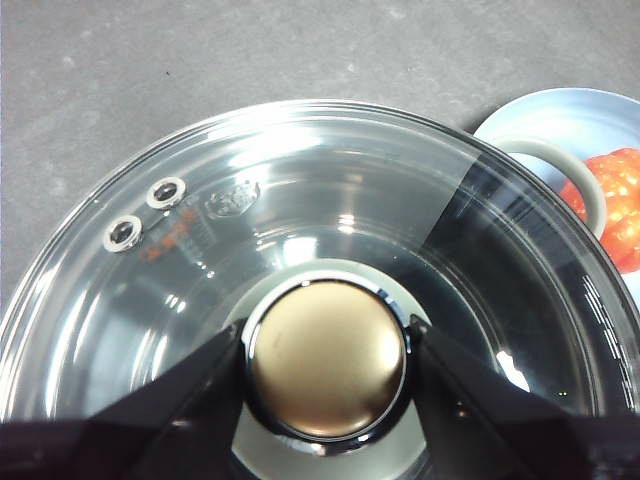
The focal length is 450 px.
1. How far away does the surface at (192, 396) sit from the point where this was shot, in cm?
9.1 cm
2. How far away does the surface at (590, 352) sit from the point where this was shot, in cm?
16.5 cm
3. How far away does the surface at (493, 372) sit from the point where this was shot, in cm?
9.7 cm
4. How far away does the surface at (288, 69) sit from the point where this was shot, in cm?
39.6 cm
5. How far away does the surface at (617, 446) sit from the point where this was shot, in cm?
5.3 cm
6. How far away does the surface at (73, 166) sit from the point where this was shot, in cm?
36.0 cm
